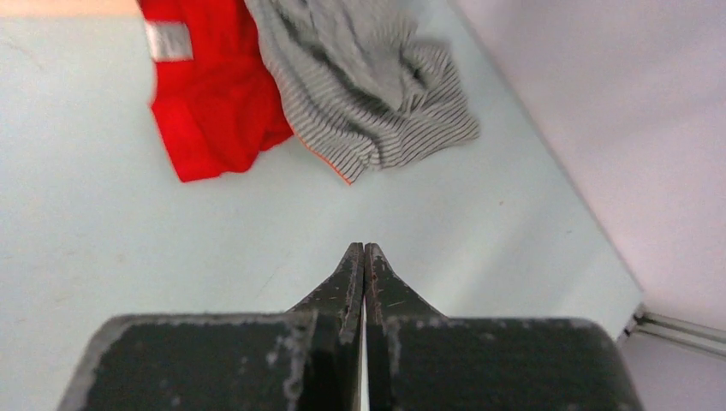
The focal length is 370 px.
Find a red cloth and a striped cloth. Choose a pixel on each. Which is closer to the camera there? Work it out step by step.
Red cloth: pixel (215, 106), depth ≈ 31.9 cm
Striped cloth: pixel (366, 79), depth ≈ 35.4 cm
Compare the depths: 31.9 < 35.4
Answer: red cloth
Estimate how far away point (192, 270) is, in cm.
34.6
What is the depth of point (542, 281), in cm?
50.1
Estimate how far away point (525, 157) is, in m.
0.490
